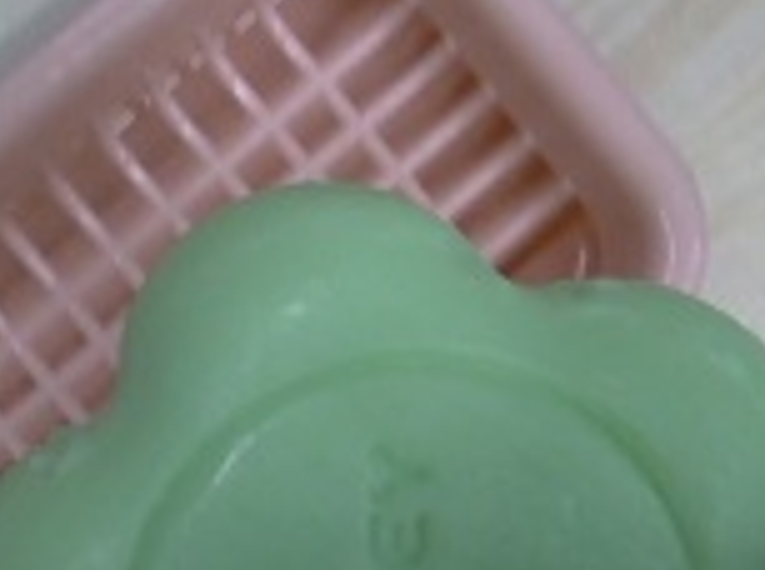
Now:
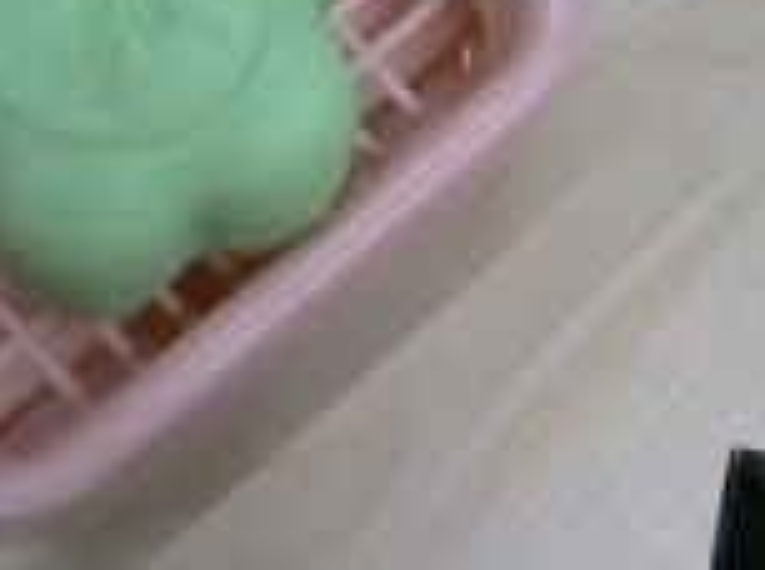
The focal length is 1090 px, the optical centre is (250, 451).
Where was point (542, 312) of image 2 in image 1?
hidden
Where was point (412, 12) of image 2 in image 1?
[524, 209]
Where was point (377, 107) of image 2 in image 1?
hidden
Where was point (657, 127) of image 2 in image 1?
out of view
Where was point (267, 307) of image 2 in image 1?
out of view
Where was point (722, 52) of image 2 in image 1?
out of view
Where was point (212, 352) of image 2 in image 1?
out of view
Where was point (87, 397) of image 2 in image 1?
out of view
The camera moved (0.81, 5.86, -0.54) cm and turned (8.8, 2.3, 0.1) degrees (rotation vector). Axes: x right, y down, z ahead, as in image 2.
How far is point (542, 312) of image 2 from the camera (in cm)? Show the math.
In image 1: hidden, so can't triangulate
Depth ≈ 18.3 cm
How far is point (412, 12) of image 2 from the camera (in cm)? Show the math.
In image 1: (524, 209)
Lens distortion: small
With the camera's turn undone = (524, 209) rotated by (-8.8, -2.3, -0.1) degrees = (472, 381)
Parallax in y = 381 - 12 = 369 px
Pixels from centre = 381 - 451 = -70 px
Depth = (focal length · move down - pixels from centre · move ahead) / parallax = (1090 · 5.86 - (-70) · (-0.54)) / 369 = (6387.4 - 37.8) / 369 = 6349.6 / 369 = 17.2 cm
